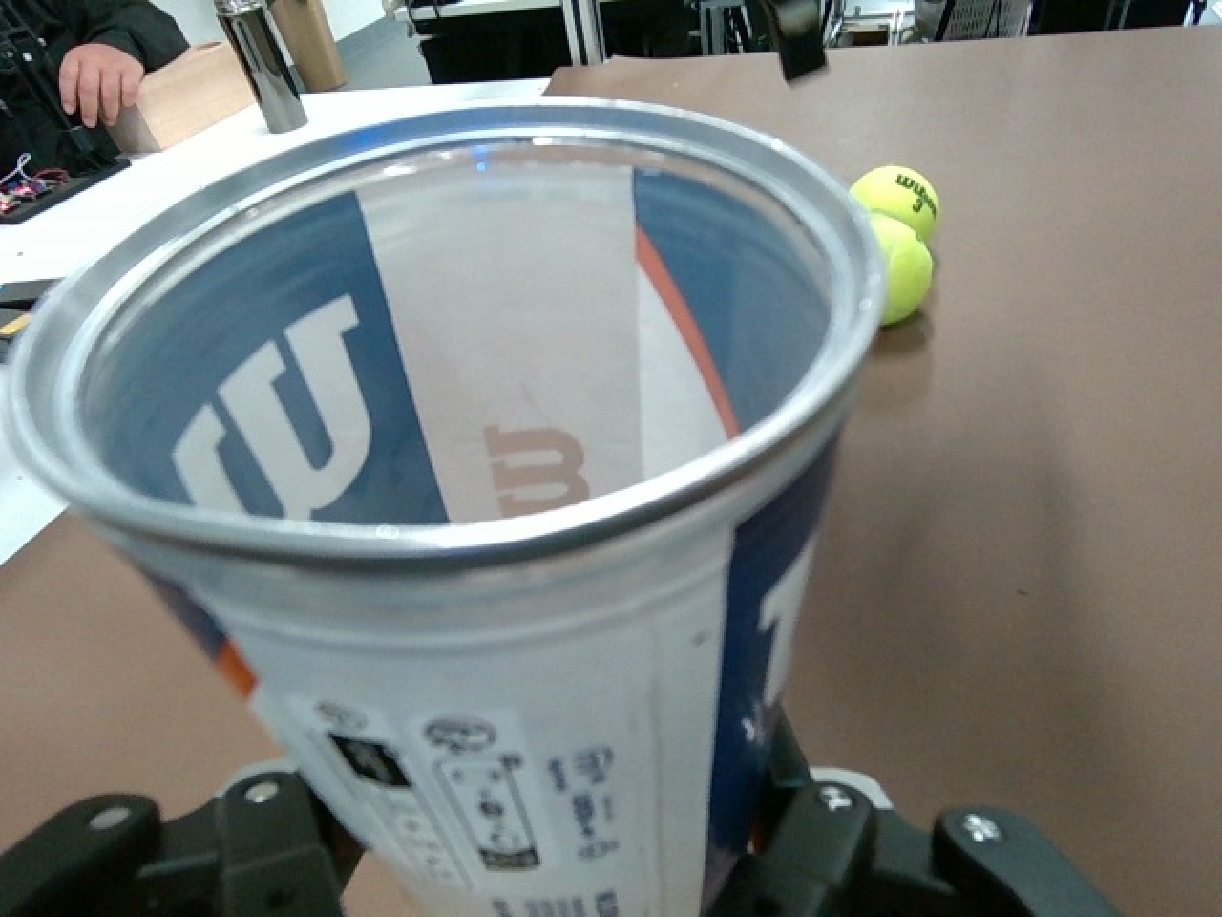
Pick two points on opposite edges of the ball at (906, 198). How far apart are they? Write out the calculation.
Actual span ~ 5.9 cm
Edge pixels: (865, 175), (936, 215)
Span in pixels = sqrt((936 - 865)**2 + (215 - 175)**2) = 81 px
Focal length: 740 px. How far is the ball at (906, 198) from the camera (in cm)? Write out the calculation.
Depth = focal length * actual span / span in pixels = 740 * 5.9 / 81 = 53.9 cm
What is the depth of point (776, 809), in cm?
12.3
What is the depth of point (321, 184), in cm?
12.4
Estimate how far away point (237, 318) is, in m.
0.117
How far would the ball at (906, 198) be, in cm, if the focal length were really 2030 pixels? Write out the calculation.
Depth = focal length * actual span / span in pixels = 2030 * 5.9 / 81 = 147.9 cm
